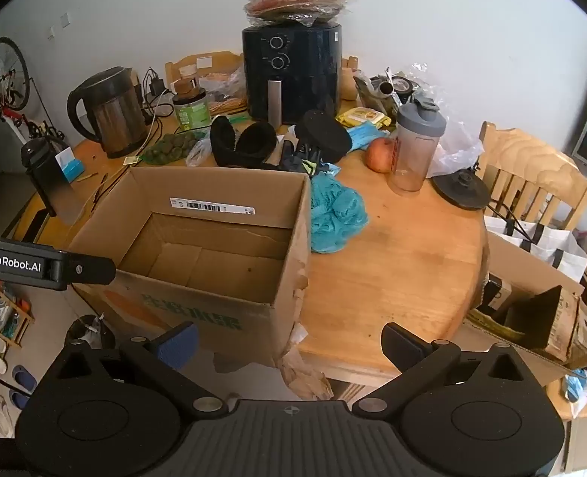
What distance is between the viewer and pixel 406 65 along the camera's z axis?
766 mm

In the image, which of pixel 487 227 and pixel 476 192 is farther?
pixel 487 227

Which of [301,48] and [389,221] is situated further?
[301,48]

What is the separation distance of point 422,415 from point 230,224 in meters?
0.348

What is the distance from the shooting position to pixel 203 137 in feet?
2.107

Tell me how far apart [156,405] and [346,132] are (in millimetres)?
621

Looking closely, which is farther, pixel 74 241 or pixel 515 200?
pixel 515 200

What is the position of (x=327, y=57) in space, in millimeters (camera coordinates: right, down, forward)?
(81, -436, 571)

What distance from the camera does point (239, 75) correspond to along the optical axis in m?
0.825

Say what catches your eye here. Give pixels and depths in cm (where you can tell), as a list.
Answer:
- black cap (326, 135): 54.5 cm
- blue bath pouf (334, 217): 37.8 cm
- air fryer (293, 67): 57.5 cm
- black lid (460, 189): 51.1 cm
- black hat (242, 146)
- round wooden table (400, 266): 41.5 cm

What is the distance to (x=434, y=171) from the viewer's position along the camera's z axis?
490 millimetres

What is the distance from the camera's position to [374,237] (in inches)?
17.91

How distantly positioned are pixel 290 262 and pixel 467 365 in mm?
163

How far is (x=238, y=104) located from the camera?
0.795 meters

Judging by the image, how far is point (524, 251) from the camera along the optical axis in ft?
1.557

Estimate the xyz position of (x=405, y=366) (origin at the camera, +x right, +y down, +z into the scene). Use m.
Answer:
(0.050, 0.056, 0.108)

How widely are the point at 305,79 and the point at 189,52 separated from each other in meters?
0.704

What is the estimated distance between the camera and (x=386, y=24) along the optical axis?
68.3 cm
